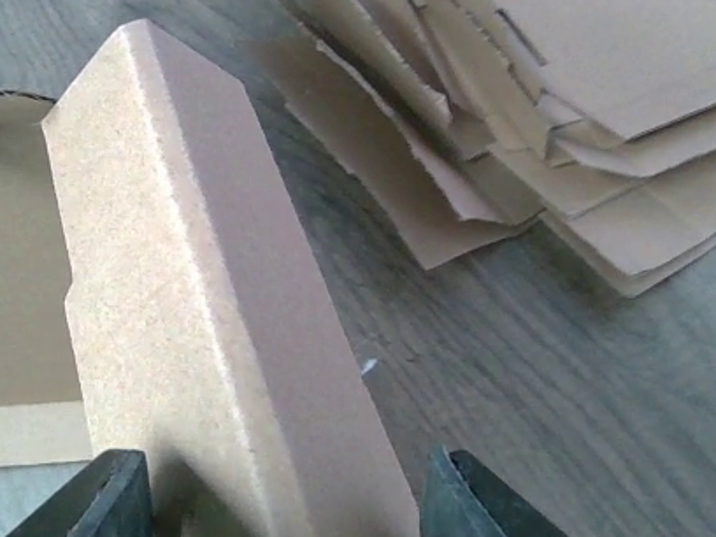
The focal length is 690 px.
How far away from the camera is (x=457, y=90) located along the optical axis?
36.7 centimetres

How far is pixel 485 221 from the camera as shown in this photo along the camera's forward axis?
0.344 meters

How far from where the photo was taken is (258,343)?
98mm

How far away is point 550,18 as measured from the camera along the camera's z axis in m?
0.396

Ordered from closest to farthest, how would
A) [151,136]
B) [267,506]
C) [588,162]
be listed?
[267,506] → [151,136] → [588,162]

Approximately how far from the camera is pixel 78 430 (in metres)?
0.291

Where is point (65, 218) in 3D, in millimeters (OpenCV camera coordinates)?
(-54, -9, 122)

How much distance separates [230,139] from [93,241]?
31mm

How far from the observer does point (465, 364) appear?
32.8 centimetres

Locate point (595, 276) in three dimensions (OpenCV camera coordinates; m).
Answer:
(0.113, 0.003, 0.346)

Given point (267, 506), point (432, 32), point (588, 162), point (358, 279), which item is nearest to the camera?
point (267, 506)

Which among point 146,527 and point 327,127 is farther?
point 327,127

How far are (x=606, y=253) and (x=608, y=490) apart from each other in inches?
4.01

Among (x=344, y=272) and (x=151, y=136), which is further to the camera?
(x=344, y=272)

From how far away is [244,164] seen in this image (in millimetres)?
126

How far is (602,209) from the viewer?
0.341 m

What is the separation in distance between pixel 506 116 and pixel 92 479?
0.316m

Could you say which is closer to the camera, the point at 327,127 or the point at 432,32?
the point at 327,127

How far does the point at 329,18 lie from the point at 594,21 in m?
0.149

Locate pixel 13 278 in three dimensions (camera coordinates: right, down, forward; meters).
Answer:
(-0.098, 0.003, 0.184)

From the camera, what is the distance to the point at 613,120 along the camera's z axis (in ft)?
1.162

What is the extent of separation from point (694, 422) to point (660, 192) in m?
0.112

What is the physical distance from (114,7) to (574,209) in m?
0.318
